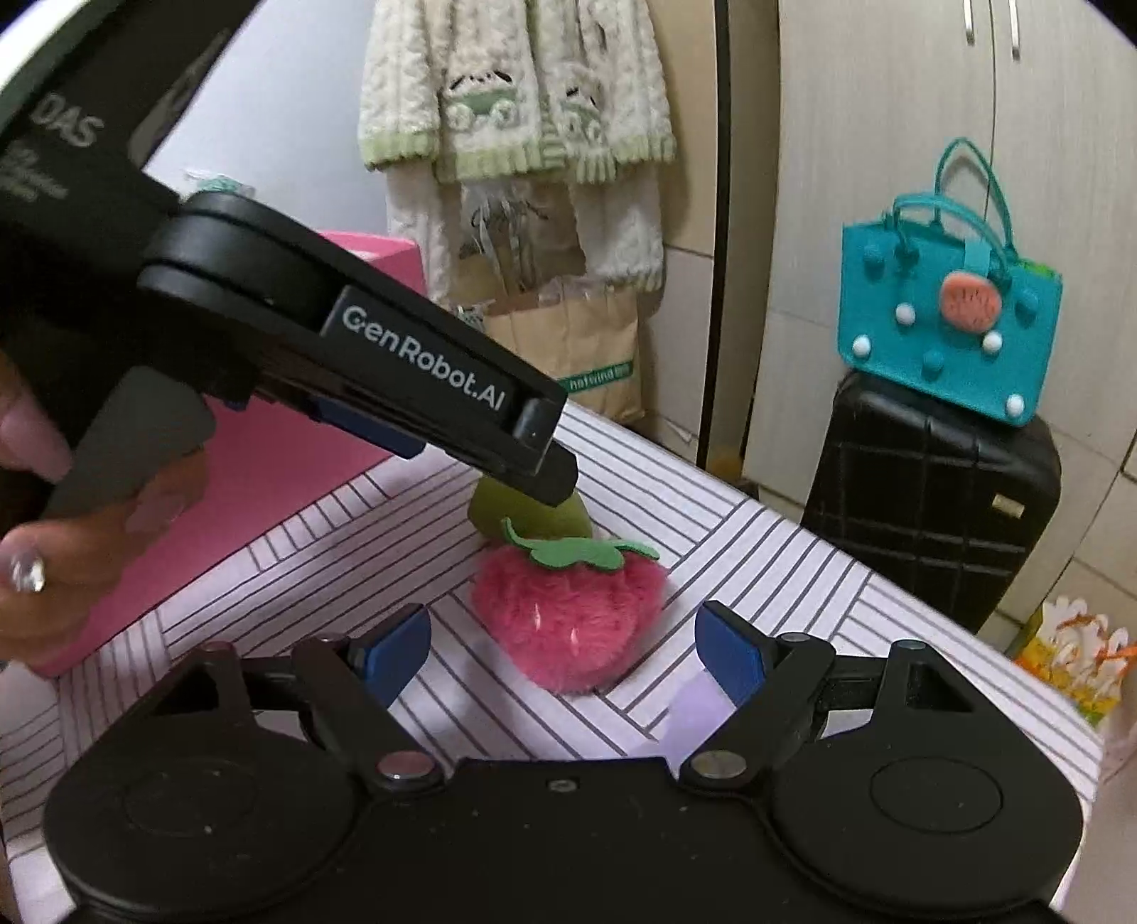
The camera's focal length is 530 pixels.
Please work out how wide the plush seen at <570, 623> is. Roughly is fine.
about 2 in
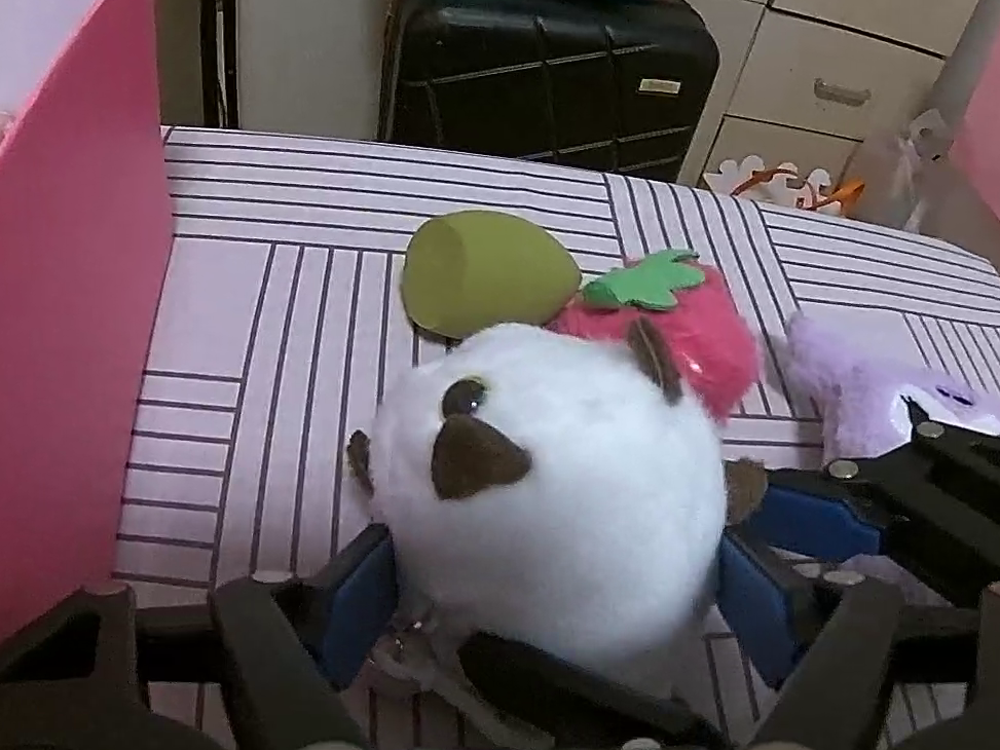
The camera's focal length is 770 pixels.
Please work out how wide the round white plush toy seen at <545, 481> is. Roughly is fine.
about 3 in
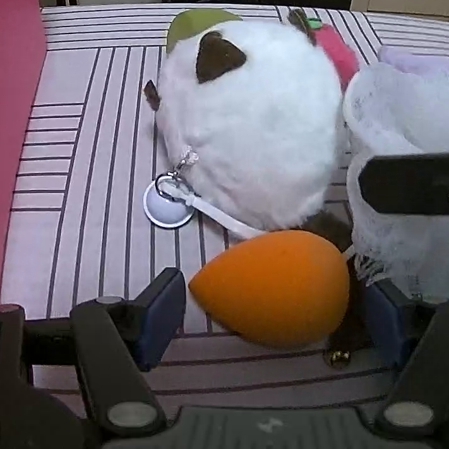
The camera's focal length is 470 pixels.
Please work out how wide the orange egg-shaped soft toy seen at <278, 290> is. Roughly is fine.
about 2 in
